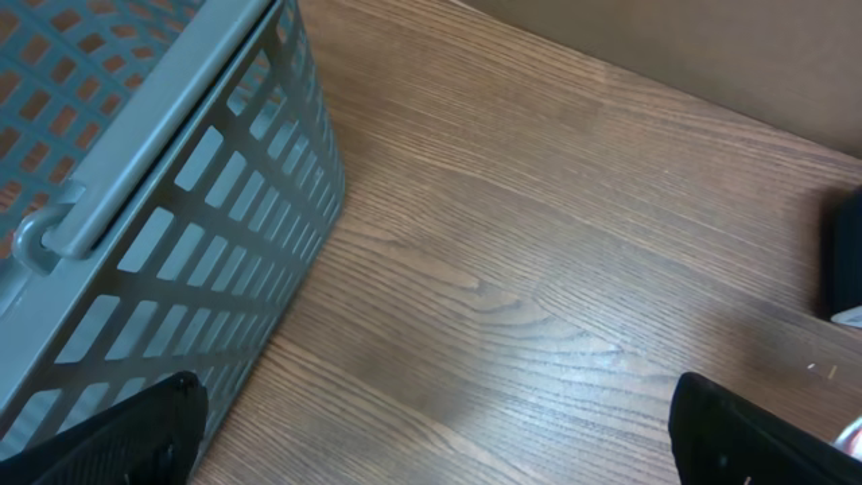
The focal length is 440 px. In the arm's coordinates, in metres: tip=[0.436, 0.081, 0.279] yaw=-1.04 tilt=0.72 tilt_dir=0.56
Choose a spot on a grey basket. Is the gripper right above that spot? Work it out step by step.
Grey basket: pixel (163, 202)
Where the gripper would land: (439, 372)
Gap right in the picture ≈ -0.093 m
Gap up in the picture ≈ 0.059 m
Picture right, in the arm's axes = (cos(yaw), sin(yaw)) = (cos(-1.04), sin(-1.04)) = (0.506, -0.862)
Picture up, in the arm's axes = (-sin(yaw), cos(yaw)) = (0.862, 0.506)
Move = gap right * picture right + gap up * picture up = -0.093 * (0.506, -0.862) + 0.059 * (0.862, 0.506) = (0.004, 0.110) m
New position = tip + move = (0.436, 0.081) + (0.004, 0.110) = (0.440, 0.191) m
Distance to move = sqrt(0.004^2 + 0.110^2) = 0.110 m
Lined up (within 0.02 m)? 0.110 >= 0.02, so no
